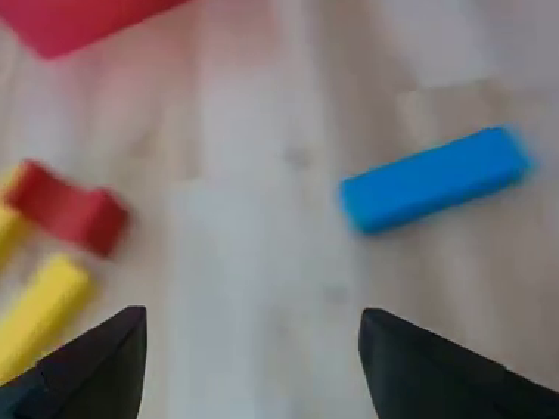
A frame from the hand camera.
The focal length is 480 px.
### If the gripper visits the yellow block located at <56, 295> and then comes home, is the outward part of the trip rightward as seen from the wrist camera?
No

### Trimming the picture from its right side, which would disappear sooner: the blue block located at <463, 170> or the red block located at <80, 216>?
The blue block

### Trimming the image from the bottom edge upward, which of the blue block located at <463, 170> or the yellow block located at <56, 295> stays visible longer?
The blue block

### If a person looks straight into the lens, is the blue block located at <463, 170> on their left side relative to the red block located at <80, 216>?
Yes

